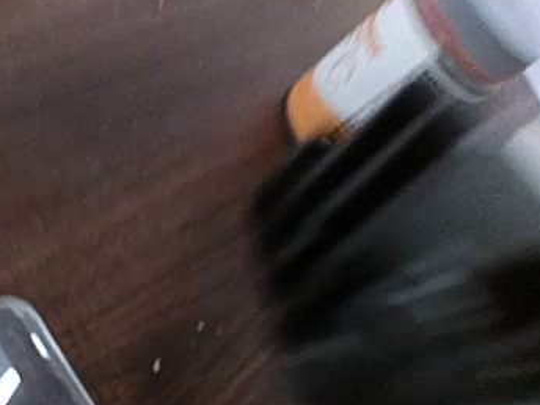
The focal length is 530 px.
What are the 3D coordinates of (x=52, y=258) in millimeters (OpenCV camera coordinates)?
(-70, 17, 160)

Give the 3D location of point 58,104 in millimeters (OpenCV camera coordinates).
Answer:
(-77, -38, 184)

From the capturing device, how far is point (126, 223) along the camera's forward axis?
18.0 cm

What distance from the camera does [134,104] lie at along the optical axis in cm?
20.2

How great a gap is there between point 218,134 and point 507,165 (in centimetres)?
19.2

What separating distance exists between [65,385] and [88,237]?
5.0 centimetres

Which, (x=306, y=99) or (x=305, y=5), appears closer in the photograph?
(x=306, y=99)

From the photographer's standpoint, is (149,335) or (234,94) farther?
(234,94)

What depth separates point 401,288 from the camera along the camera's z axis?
0.03m

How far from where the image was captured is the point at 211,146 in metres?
0.21

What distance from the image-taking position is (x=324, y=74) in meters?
0.22

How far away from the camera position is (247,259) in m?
0.20

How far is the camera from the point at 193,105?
0.22 metres

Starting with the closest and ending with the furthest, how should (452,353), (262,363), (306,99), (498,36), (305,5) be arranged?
(452,353) → (498,36) → (262,363) → (306,99) → (305,5)

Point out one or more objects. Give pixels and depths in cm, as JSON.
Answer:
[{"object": "orange bottle", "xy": [399, 51], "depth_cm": 18.8}]

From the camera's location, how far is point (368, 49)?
0.653 ft

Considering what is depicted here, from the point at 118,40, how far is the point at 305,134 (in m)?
0.09

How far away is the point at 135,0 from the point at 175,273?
0.13m
